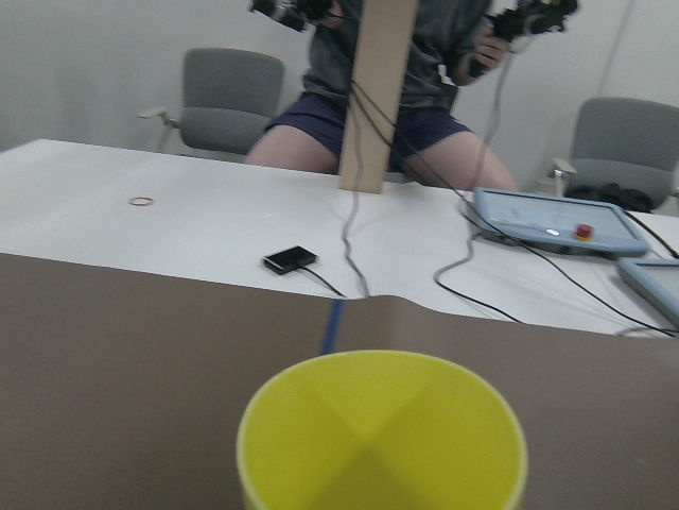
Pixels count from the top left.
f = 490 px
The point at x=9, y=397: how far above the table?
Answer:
8.3 centimeters.
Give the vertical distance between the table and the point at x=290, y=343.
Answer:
8.1 centimeters.
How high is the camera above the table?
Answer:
34.5 centimeters.
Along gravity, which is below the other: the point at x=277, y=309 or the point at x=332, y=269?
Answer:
The point at x=332, y=269.
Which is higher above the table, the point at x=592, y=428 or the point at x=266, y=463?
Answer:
The point at x=266, y=463.
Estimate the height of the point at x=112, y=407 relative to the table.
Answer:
8.3 centimeters.
